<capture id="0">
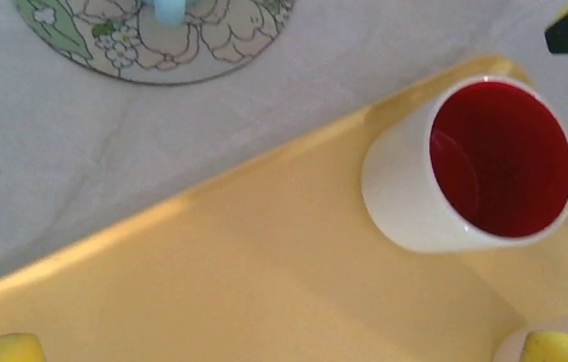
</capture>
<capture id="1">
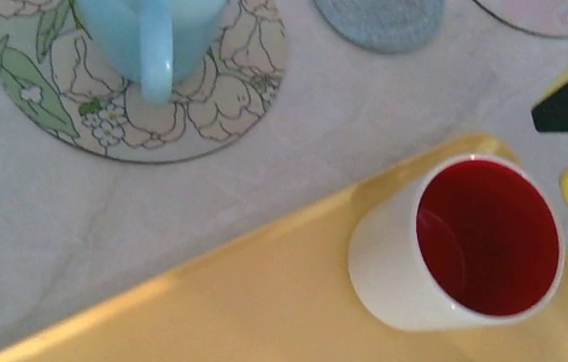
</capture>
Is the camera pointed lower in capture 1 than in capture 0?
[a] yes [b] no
[b] no
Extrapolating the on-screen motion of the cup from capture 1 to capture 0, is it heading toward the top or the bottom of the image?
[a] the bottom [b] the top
[b] the top
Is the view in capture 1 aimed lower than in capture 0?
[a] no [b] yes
[a] no
